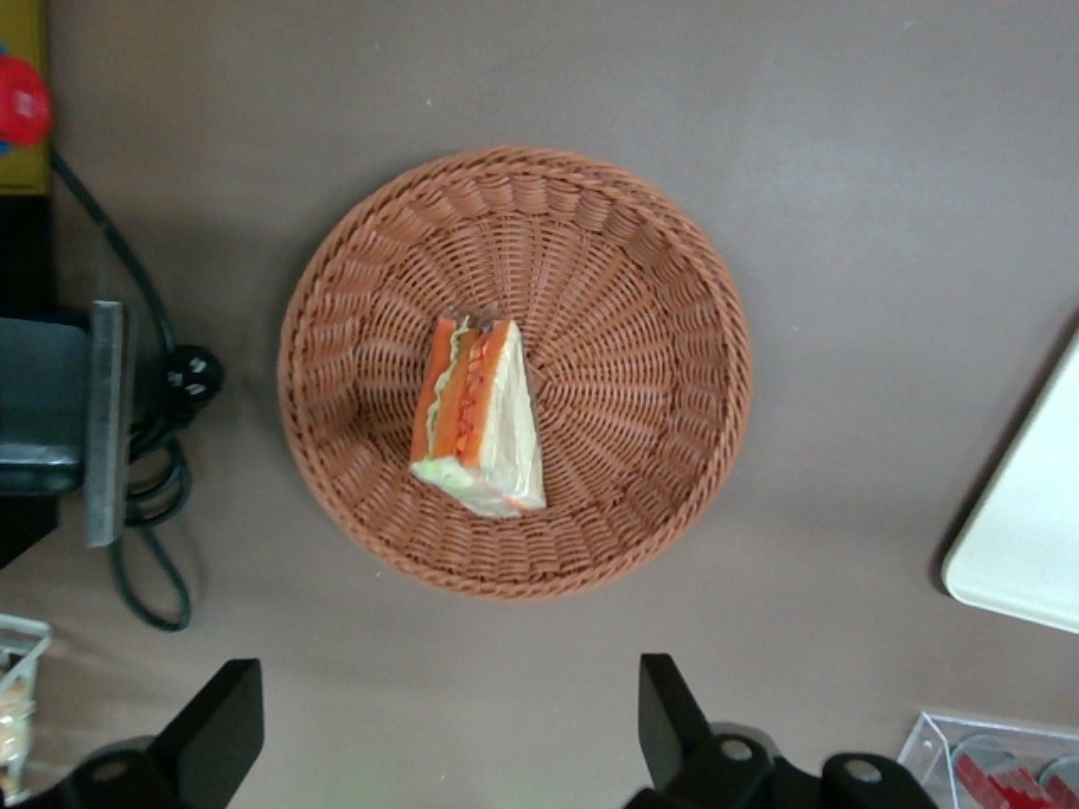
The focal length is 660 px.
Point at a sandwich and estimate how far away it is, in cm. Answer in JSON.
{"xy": [476, 418], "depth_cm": 34.8}
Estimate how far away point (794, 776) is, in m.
0.105
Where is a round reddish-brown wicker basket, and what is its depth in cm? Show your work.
Position in the image: (658, 253)
Edge pixels: (277, 374), (751, 374)
Size in the image = 751 - 277 = 474 px
Actual size: about 29.0 cm
Depth = focal length * actual size / size in the image = 660 * 29.0 / 474 = 40.4 cm
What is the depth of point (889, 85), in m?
0.411
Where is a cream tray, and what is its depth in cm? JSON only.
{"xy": [1032, 540], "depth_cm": 52.4}
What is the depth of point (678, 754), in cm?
11.4
